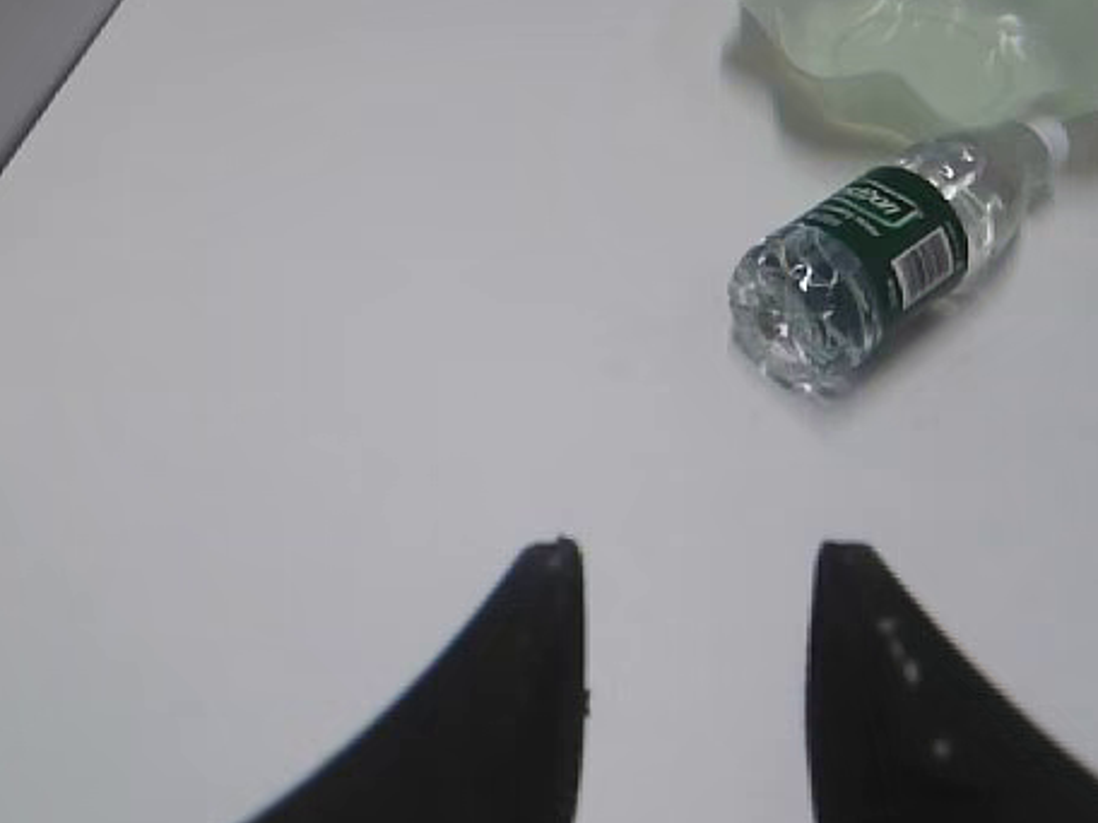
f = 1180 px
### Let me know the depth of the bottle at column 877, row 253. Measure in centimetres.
Measured from the camera, the bottle at column 877, row 253 is 43.4 centimetres away.

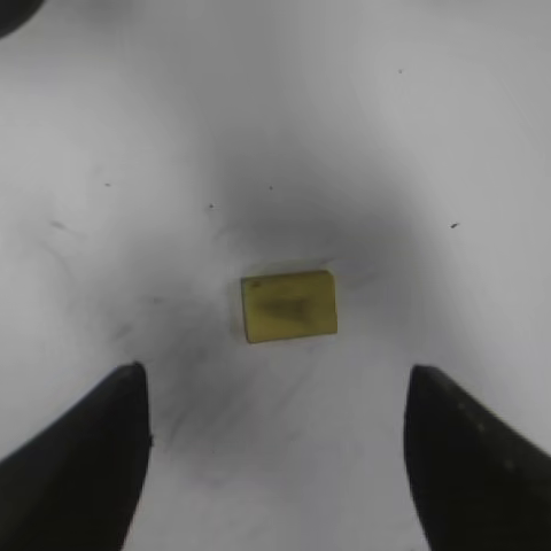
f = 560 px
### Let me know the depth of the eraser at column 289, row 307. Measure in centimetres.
Measured from the camera, the eraser at column 289, row 307 is 19.2 centimetres away.

